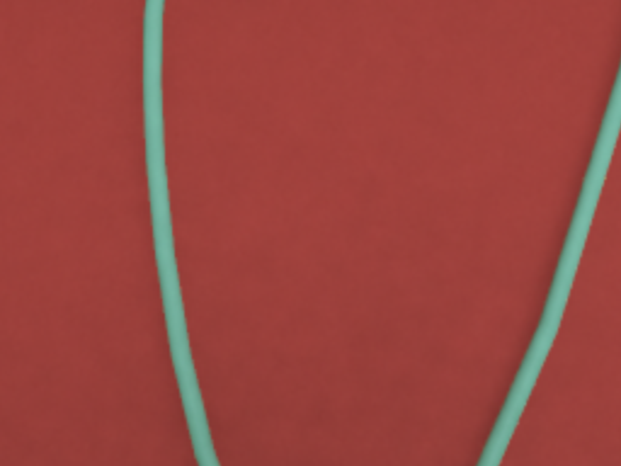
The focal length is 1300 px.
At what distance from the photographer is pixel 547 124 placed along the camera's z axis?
0.254 m

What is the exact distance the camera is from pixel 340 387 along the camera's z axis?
23.9cm

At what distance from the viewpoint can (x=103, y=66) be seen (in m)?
0.254

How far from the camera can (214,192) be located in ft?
0.815
